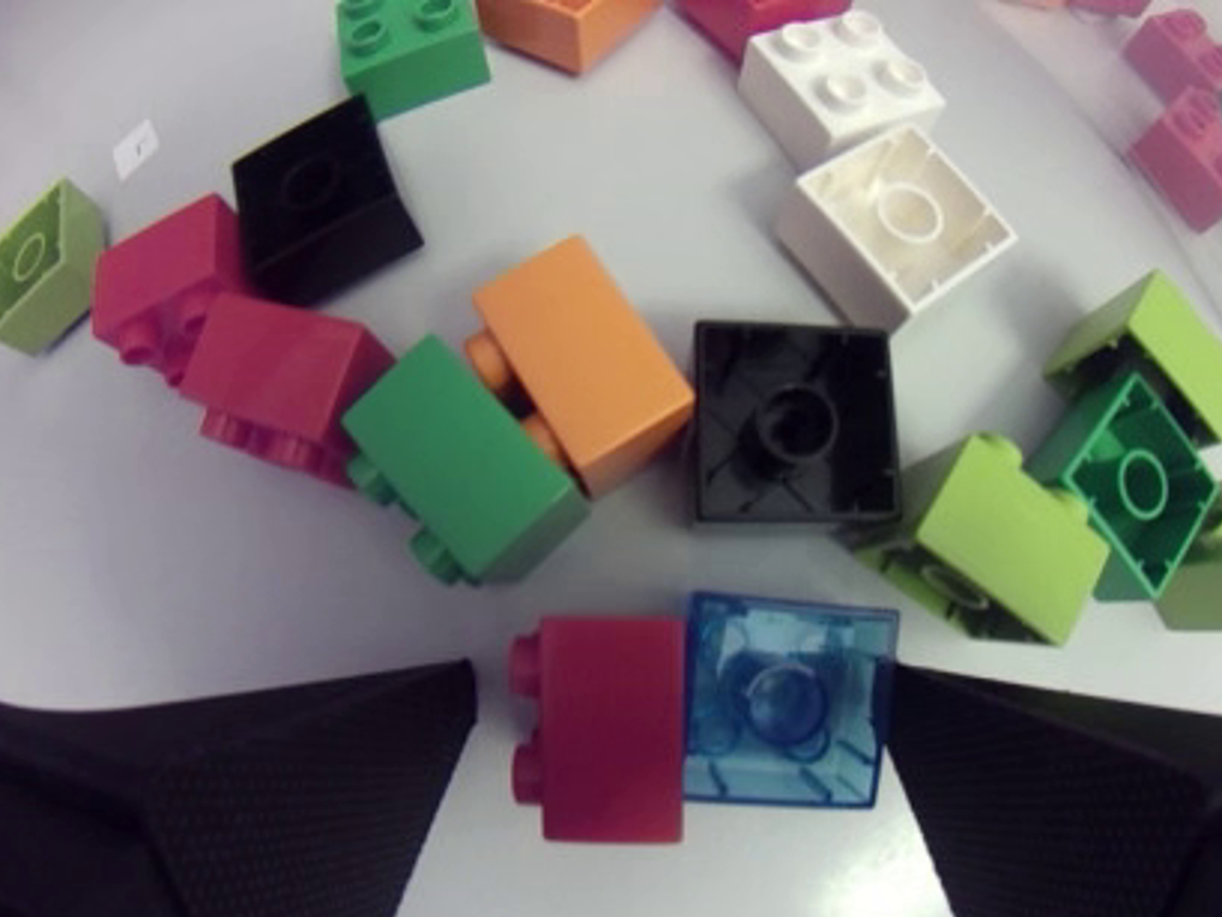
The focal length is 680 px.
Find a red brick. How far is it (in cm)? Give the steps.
Location: (608, 727)
Edge pixels: (527, 730), (685, 730)
Span in the image = 685 - 527 = 158 px
True span ~ 2.1 cm
Distance = focal length * true span / span in the image = 680 * 2.1 / 158 = 9.0 cm
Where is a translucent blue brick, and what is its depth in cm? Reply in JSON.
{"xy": [796, 697], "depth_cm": 9.5}
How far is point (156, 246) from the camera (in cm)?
9.1
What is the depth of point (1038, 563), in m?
0.092
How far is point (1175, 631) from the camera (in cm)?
12.4
